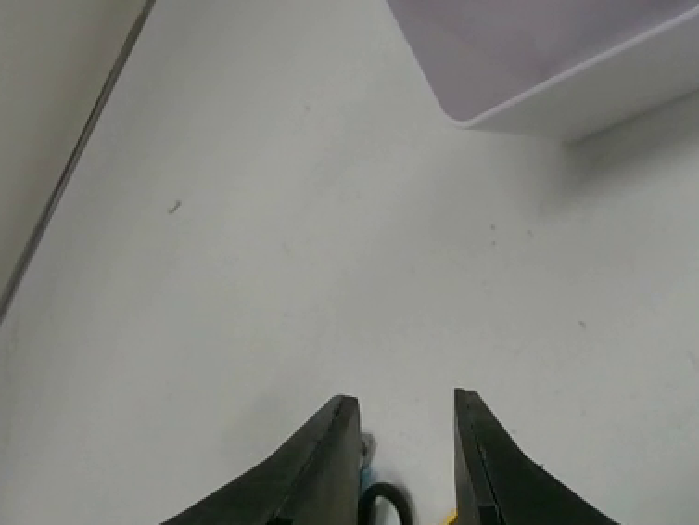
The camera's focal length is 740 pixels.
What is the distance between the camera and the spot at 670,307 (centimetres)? 26.0cm
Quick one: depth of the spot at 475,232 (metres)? 0.325m
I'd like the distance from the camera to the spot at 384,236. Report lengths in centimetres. 36.6cm
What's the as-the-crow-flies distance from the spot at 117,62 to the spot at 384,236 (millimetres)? 302mm
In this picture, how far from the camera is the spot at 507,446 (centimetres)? 10.7cm
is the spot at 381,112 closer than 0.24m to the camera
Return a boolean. false
